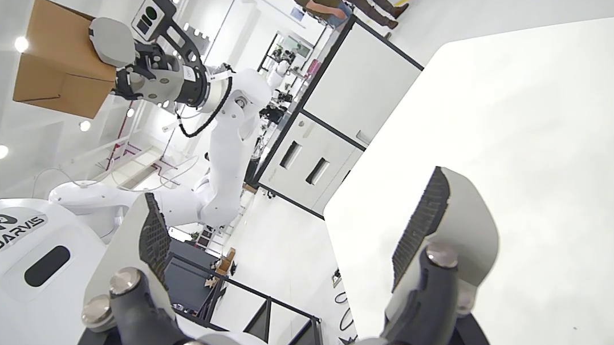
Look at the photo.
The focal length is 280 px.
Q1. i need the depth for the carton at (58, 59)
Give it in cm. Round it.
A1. 27cm

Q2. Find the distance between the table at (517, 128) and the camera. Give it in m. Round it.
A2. 0.39m

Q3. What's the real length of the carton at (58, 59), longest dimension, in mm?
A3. 112mm

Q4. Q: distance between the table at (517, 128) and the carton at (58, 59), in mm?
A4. 577mm

